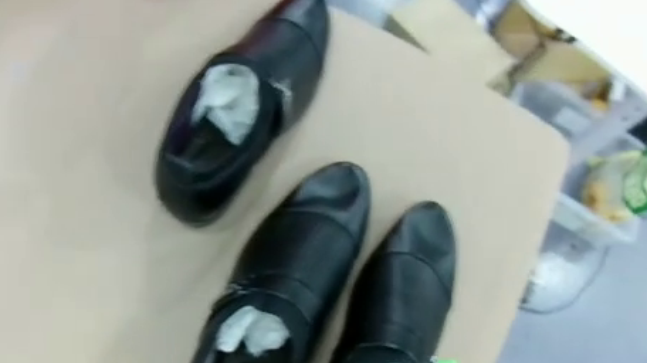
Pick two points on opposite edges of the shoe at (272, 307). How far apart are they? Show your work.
Real span ≈ 7.6 cm
Edge pixels: (227, 285), (321, 332)
Span in pixels = √((321 - 227)² + (332 - 285)²) = 105 px
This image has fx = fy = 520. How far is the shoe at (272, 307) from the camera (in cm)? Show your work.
Distance = focal length × real span / span in pixels = 520 × 7.6 / 105 = 37.6 cm
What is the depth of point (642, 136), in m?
1.45
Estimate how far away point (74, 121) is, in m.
0.48
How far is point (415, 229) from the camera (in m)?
0.44
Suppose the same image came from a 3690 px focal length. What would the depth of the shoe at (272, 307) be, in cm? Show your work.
Distance = focal length × real span / span in pixels = 3690 × 7.6 / 105 = 267.1 cm
